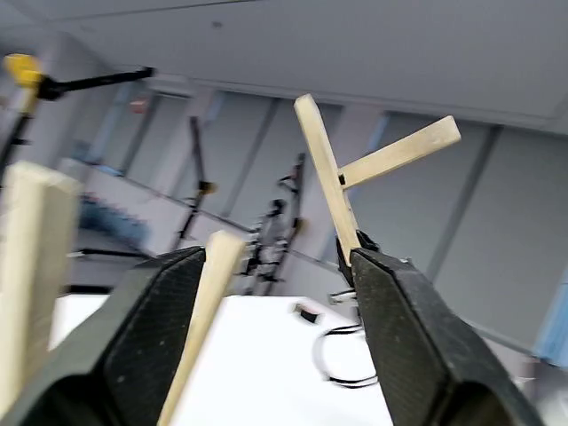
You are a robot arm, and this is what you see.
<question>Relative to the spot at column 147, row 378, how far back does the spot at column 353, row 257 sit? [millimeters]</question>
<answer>33</answer>
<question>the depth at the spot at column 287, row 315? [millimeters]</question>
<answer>1018</answer>
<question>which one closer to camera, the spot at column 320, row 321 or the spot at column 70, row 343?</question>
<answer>spot at column 70, row 343</answer>
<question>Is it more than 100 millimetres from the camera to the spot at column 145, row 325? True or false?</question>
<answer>false</answer>
